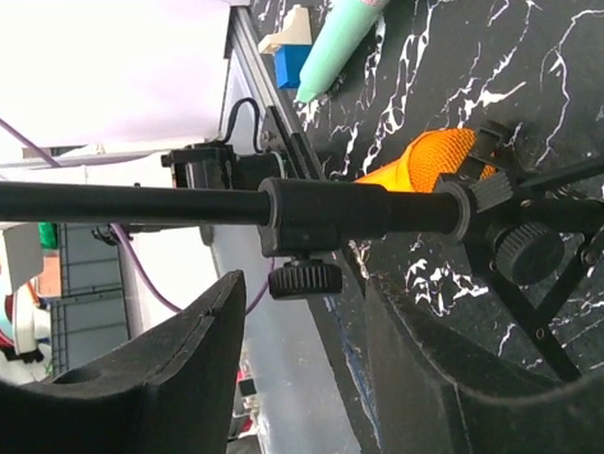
### What's the distance to pixel (257, 407) from the camera position? Measure in inches.
Roughly 36.3 in from the viewpoint.

### State how much farther from the camera pixel (215, 210) is than pixel (216, 358). Measure in inches.
Something like 1.8 in.

### Estimate the distance between the camera and pixel (234, 125). Measure in inches.
It's about 33.3 in away.

### hey which is further back, pixel (267, 443) or pixel (229, 12)
Pixel (267, 443) lies farther out.

### What's the distance from my viewpoint to pixel (304, 132)? Measure in inches.
I'd estimate 22.2 in.

### How long would a straight line from pixel (234, 125) to pixel (267, 443) be? Measure in inches.
That's roughly 21.6 in.

